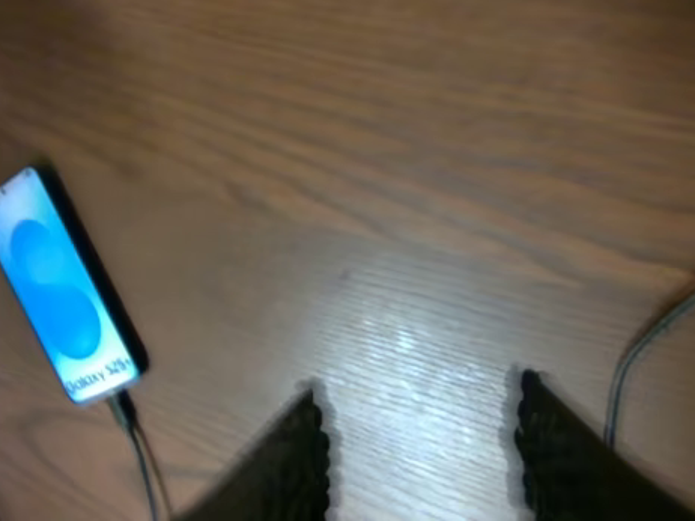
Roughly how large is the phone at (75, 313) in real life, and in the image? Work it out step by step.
Real size ≈ 15.6 cm
Endpoints: (9, 181), (114, 391)
Apparent size = √((114 - 9)² + (391 - 181)²) = 235 px
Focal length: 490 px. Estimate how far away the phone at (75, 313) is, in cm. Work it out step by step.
Depth = focal length × real size / apparent size = 490 × 15.6 / 235 = 32.5 cm
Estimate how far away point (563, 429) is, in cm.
7.2
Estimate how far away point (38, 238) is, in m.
0.323
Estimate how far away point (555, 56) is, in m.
0.225
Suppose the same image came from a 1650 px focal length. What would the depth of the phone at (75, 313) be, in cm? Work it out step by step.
Depth = focal length × real size / apparent size = 1650 × 15.6 / 235 = 109.5 cm
